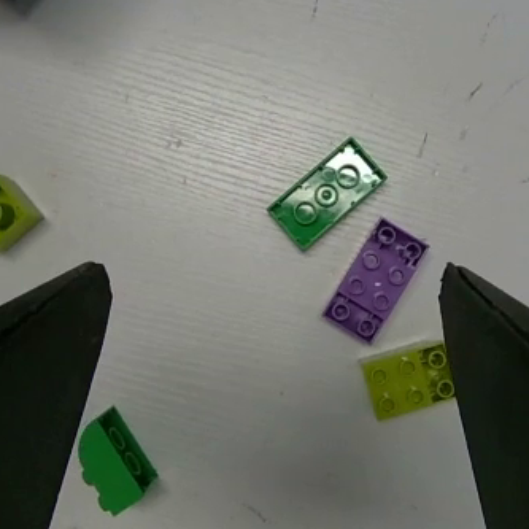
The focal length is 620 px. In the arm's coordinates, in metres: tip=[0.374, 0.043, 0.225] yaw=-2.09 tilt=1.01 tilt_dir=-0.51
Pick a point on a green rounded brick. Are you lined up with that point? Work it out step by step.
Green rounded brick: at (118, 459)
Spot straight below the gripper: (293, 284)
Error right in the image: about -0.089 m
Error up in the image: about -0.092 m
Image right, in the arm's axes = (cos(yaw), sin(yaw)) = (cos(-2.09), sin(-2.09)) = (-0.496, -0.868)
Image up, in the arm's axes = (-sin(yaw), cos(yaw)) = (0.868, -0.496)
Move = error right * image right + error up * image up = -0.089 * (-0.496, -0.868) + (-0.092) * (0.868, -0.496) = (-0.036, 0.123) m
New position = tip + move = (0.374, 0.043) + (-0.036, 0.123) = (0.338, 0.166) m
Length of the move = sqrt((-0.036)^2 + 0.123^2) = 0.128 m
Lined up (within 0.02 m)? 0.128 >= 0.02, so no
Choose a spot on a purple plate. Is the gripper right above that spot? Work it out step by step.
Purple plate: at (375, 277)
Spot straight below the gripper: (293, 284)
Error right in the image: about 0.045 m
Error up in the image: about 0.004 m
Image right, in the arm's axes = (cos(yaw), sin(yaw)) = (cos(-2.09), sin(-2.09)) = (-0.496, -0.868)
Image up, in the arm's axes = (-sin(yaw), cos(yaw)) = (0.868, -0.496)
Move = error right * image right + error up * image up = 0.045 * (-0.496, -0.868) + 0.004 * (0.868, -0.496) = (-0.019, -0.041) m
New position = tip + move = (0.374, 0.043) + (-0.019, -0.041) = (0.355, 0.002) m
Length of the move = sqrt((-0.019)^2 + (-0.041)^2) = 0.045 m
Lined up (within 0.02 m)? 0.045 >= 0.02, so no
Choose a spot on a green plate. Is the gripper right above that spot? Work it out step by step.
Green plate: at (331, 196)
Spot straight below the gripper: (293, 284)
Error right in the image: about 0.021 m
Error up in the image: about 0.050 m
Image right, in the arm's axes = (cos(yaw), sin(yaw)) = (cos(-2.09), sin(-2.09)) = (-0.496, -0.868)
Image up, in the arm's axes = (-sin(yaw), cos(yaw)) = (0.868, -0.496)
Move = error right * image right + error up * image up = 0.021 * (-0.496, -0.868) + 0.050 * (0.868, -0.496) = (0.033, -0.043) m
New position = tip + move = (0.374, 0.043) + (0.033, -0.043) = (0.407, 0.000) m
Length of the move = sqrt(0.033^2 + (-0.043)^2) = 0.054 m
Lined up (within 0.02 m)? 0.054 >= 0.02, so no
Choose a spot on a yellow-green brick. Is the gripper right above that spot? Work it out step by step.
Yellow-green brick: at (410, 378)
Spot straight below the gripper: (293, 284)
Error right in the image: about 0.065 m
Error up in the image: about -0.051 m
Image right, in the arm's axes = (cos(yaw), sin(yaw)) = (cos(-2.09), sin(-2.09)) = (-0.496, -0.868)
Image up, in the arm's axes = (-sin(yaw), cos(yaw)) = (0.868, -0.496)
Move = error right * image right + error up * image up = 0.065 * (-0.496, -0.868) + (-0.051) * (0.868, -0.496) = (-0.077, -0.031) m
New position = tip + move = (0.374, 0.043) + (-0.077, -0.031) = (0.297, 0.012) m
Length of the move = sqrt((-0.077)^2 + (-0.031)^2) = 0.083 m
Lined up (within 0.02 m)? 0.083 >= 0.02, so no
